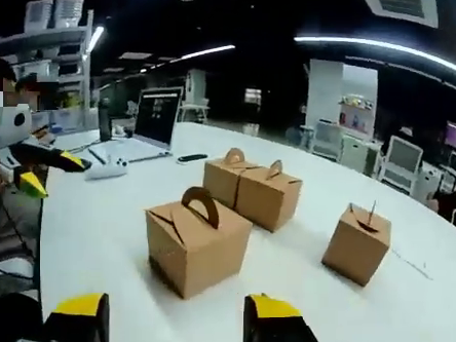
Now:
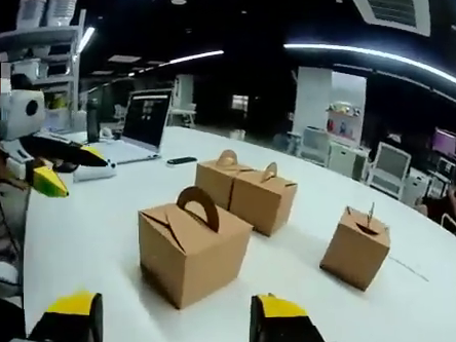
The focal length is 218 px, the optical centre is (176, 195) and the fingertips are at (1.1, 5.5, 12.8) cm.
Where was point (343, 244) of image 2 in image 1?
[343, 242]
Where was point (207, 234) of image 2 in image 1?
[208, 231]
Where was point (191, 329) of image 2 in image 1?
[194, 320]
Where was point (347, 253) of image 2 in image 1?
[347, 250]
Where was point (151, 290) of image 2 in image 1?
[158, 281]
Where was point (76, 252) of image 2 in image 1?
[89, 247]
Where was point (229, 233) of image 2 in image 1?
[229, 231]
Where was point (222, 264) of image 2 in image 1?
[223, 259]
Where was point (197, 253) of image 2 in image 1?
[197, 249]
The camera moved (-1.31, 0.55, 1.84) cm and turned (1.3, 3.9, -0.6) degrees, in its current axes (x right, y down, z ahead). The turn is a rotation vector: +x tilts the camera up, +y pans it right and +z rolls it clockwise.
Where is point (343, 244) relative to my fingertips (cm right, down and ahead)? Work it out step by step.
In image 1: (343, 242)
Lens distortion: too large to triangulate
Depth by eye ≈ 23.9 cm
Right of the camera ≈ 24.1 cm
Down from the camera ≈ 7.2 cm
Offset = (right, down, depth) − fingertips = (24.1, 7.2, 23.9) − (1.1, 5.5, 12.8) = (23.0, 1.7, 11.1) cm
Would the fingertips close on that exact spot? no
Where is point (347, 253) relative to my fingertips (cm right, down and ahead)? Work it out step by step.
In image 1: (347, 250)
Lens distortion: too large to triangulate
Depth by eye ≈ 23.3 cm
Right of the camera ≈ 24.7 cm
Down from the camera ≈ 8.4 cm
Offset = (right, down, depth) − fingertips = (24.7, 8.4, 23.3) − (1.1, 5.5, 12.8) = (23.6, 2.9, 10.5) cm
Would the fingertips close on that exact spot? no
